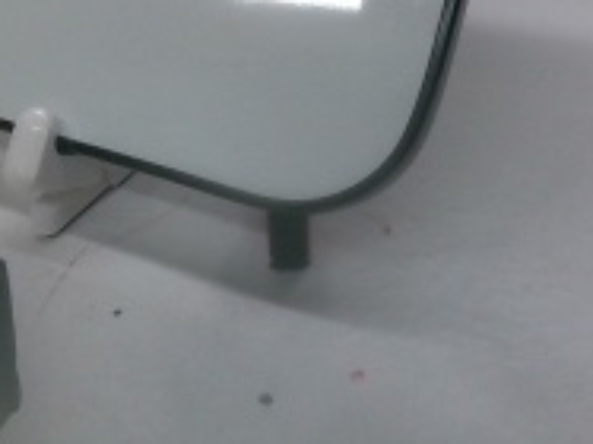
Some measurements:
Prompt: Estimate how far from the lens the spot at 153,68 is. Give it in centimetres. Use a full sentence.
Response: The camera is separated from the spot at 153,68 by 17.7 centimetres.

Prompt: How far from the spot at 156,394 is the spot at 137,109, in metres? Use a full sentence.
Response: Going straight from the spot at 137,109 to the spot at 156,394 covers 0.073 metres.

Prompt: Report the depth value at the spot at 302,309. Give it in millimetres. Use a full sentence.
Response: Measured from the camera, the spot at 302,309 is 177 millimetres away.

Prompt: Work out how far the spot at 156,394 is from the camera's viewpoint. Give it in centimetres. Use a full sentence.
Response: Seen from the camera, the spot at 156,394 lies at a depth of 15.8 centimetres.

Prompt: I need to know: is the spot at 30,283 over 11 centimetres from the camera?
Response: Yes

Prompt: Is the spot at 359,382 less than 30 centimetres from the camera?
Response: Yes

